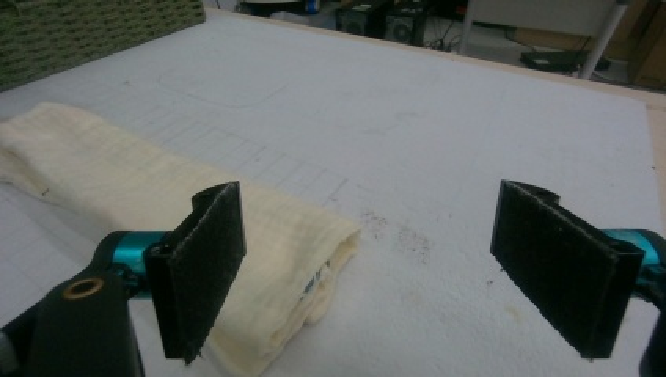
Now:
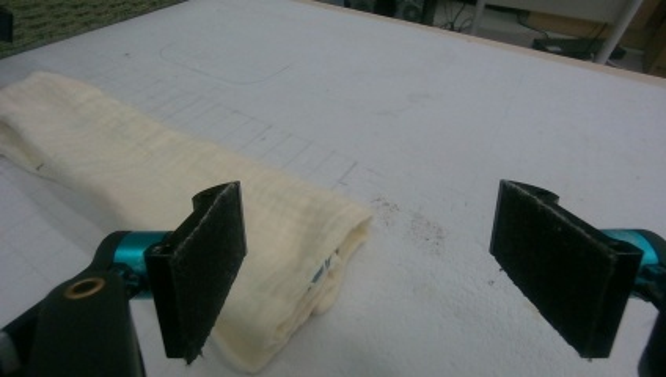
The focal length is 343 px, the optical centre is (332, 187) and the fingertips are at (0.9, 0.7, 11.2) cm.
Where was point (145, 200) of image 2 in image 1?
[146, 220]
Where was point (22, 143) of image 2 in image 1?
[28, 171]
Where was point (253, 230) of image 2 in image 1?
[249, 245]
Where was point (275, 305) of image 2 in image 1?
[269, 315]
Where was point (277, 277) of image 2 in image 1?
[272, 289]
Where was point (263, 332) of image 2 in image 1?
[258, 340]
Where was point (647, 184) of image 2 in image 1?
[622, 191]
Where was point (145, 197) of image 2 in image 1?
[146, 217]
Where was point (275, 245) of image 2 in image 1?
[270, 260]
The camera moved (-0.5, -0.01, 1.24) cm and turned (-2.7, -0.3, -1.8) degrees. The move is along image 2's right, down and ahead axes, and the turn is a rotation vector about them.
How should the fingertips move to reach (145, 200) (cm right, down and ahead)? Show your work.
In image 1: (146, 220)
Lens distortion: small
Without the rotation = (146, 220) rotated by (2.7, 0.3, 1.8) degrees = (148, 198)
Parallax in x = 148 - 145 = 3 px, too small to triangulate
Estimated depth ≈ 18.1 cm
Right of the camera = (x - centre x) × depth / focal length = (145 - 332) × 18.1 / 343 = -9.9 cm
Down from the camera = (y - centre y) × depth / focal length = (200 - 187) × 18.1 / 343 = 0.7 cm
Offset = (right, down, depth) - fingertips = (-9.9, 0.7, 18.1) - (0.9, 0.7, 11.2) = (-10.8, 0.0, 6.9) cm
Between the fingers? no
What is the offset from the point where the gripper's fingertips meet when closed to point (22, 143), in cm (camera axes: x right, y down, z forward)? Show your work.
In image 1: (28, 171)
Lens distortion: small, but the shift is too small to rely on once the turn is undone
Estimated depth ≈ 23.2 cm
Right of the camera ≈ -21.2 cm
Down from the camera ≈ -3.0 cm
Offset = (right, down, depth) - fingertips = (-21.2, -3.0, 23.2) - (0.9, 0.7, 11.2) = (-22.1, -3.7, 12.0) cm
Between the fingers? no
